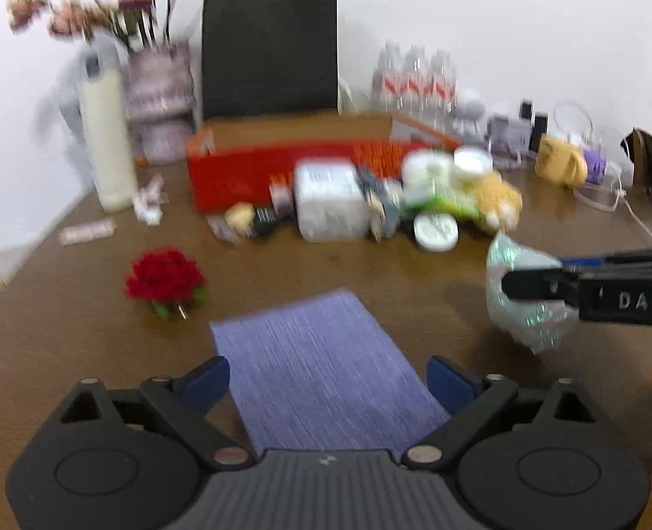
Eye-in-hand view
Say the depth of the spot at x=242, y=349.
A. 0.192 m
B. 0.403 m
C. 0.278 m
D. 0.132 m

A

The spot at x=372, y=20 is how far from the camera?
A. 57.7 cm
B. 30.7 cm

A

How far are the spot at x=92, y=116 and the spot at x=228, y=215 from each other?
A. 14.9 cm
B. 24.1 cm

B

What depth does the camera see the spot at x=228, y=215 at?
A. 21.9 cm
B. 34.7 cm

B

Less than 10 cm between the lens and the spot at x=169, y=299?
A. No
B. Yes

A

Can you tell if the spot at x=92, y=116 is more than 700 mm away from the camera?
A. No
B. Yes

A

